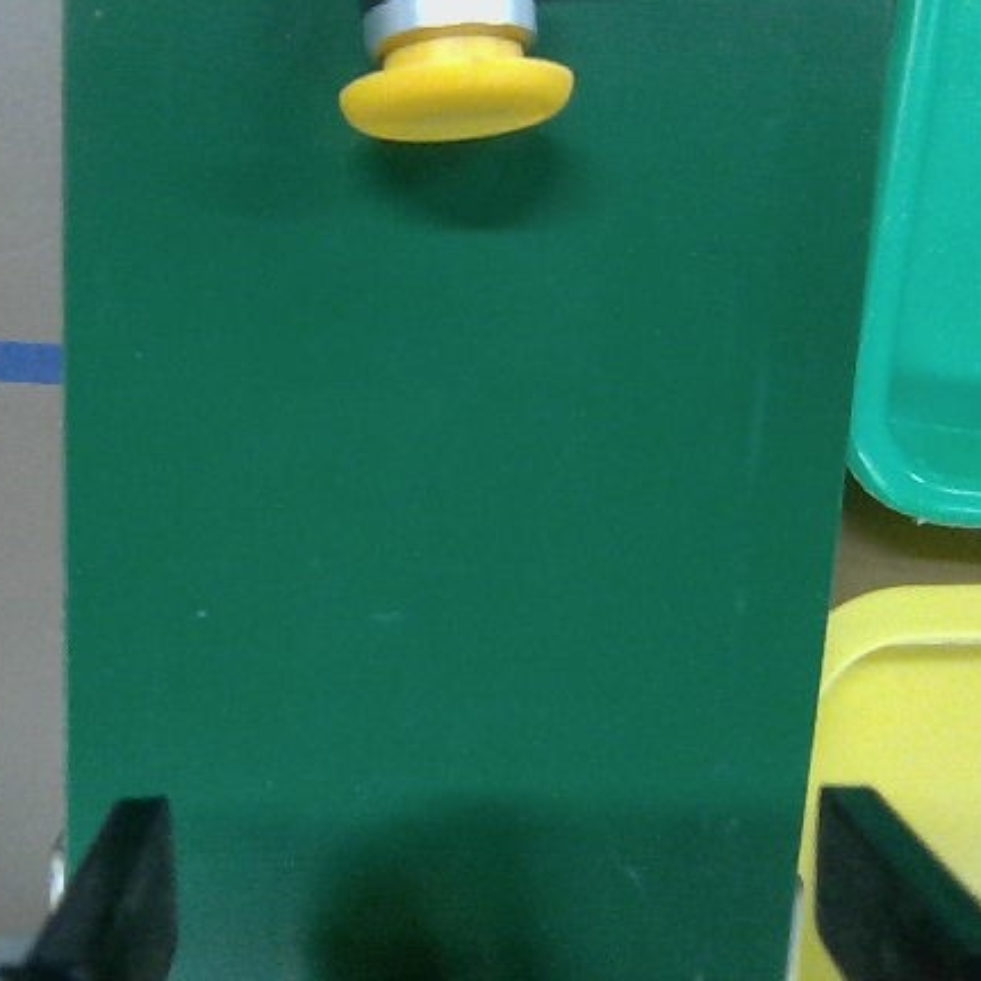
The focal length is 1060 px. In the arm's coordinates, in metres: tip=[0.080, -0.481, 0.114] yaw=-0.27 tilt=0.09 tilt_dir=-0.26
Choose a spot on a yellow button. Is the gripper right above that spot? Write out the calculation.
Yellow button: at (442, 87)
Going straight down, the gripper lands at: (449, 701)
Gap right in the picture: about -0.003 m
Gap up in the picture: about 0.110 m
Picture right, in the arm's axes = (cos(yaw), sin(yaw)) = (cos(-0.27), sin(-0.27)) = (0.964, -0.267)
Picture up, in the arm's axes = (-sin(yaw), cos(yaw)) = (0.267, 0.964)
Move = gap right * picture right + gap up * picture up = -0.003 * (0.964, -0.267) + 0.110 * (0.267, 0.964) = (0.026, 0.107) m
New position = tip + move = (0.080, -0.481) + (0.026, 0.107) = (0.106, -0.374) m
Distance to move = sqrt(0.026^2 + 0.107^2) = 0.110 m
Lined up (within 0.02 m)? 0.110 >= 0.02, so no
